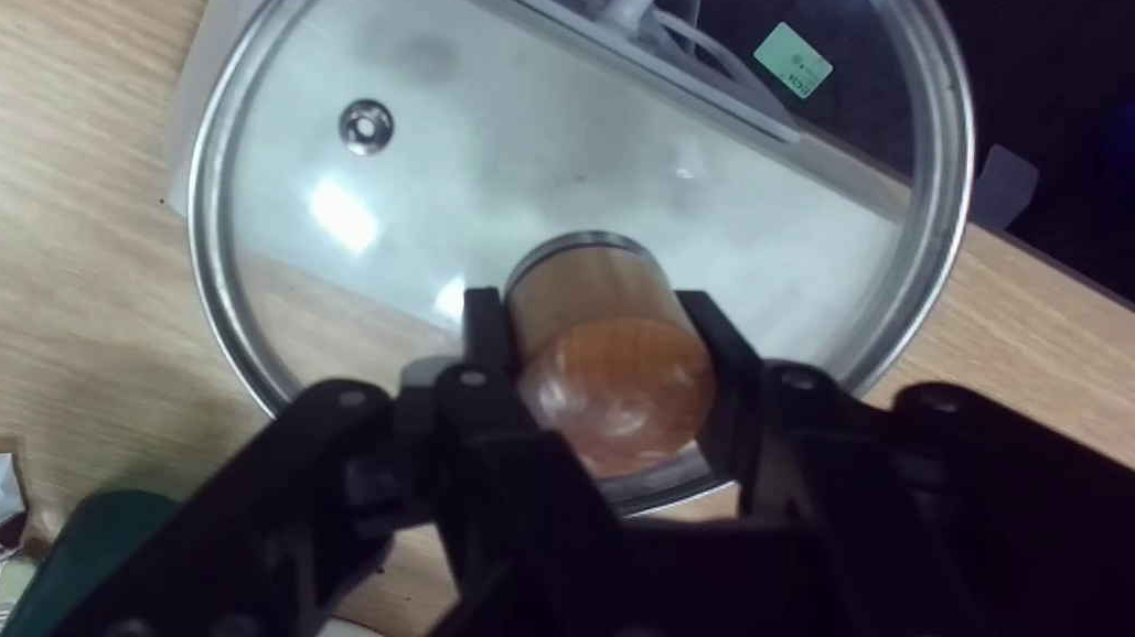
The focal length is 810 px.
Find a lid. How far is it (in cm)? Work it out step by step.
Position in the image: (610, 43)
Opposite edges: (200, 137), (969, 107)
Size in the image = √((969 - 200)² + (137 - 107)²) = 770 px
True size ≈ 16.5 cm
Distance = focal length · true size / size in the image = 810 · 16.5 / 770 = 17.4 cm
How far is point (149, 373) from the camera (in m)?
0.290
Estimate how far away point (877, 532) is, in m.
0.086
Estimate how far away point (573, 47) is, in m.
0.179
